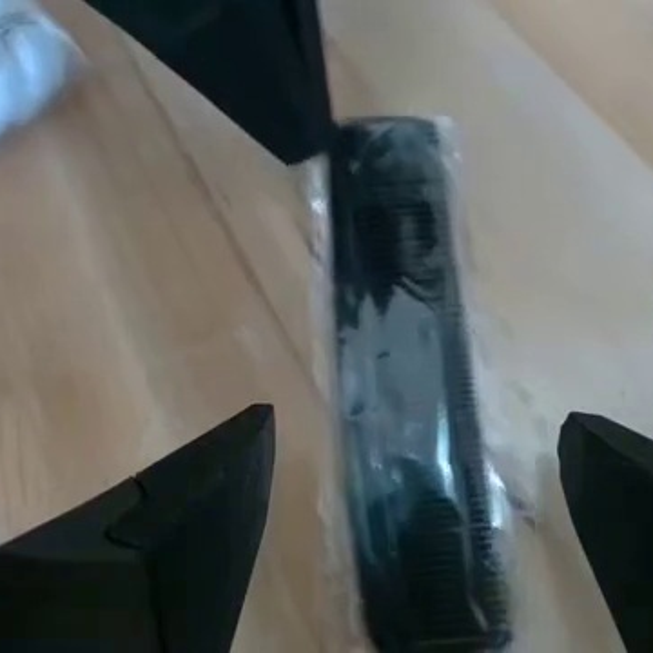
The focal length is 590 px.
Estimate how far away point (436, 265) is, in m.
0.140
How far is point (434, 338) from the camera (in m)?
0.133
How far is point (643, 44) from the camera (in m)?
0.159
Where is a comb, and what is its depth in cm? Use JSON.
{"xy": [427, 554], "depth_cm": 11.5}
